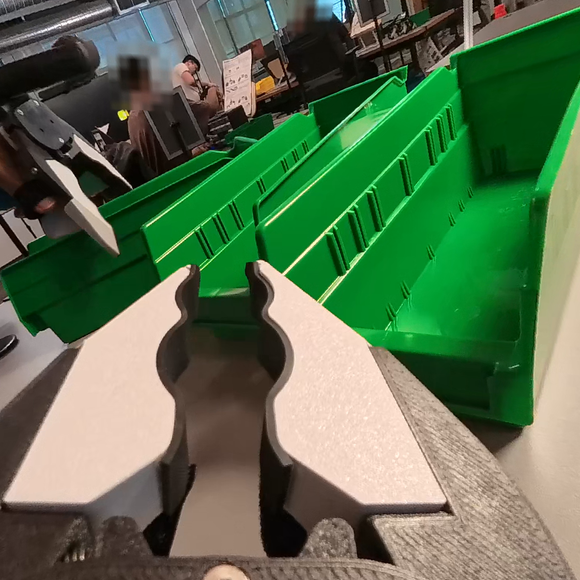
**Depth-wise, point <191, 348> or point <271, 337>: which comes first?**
point <271, 337>

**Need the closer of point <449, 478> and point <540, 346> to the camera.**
point <449, 478>

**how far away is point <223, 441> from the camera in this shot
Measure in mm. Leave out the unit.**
226

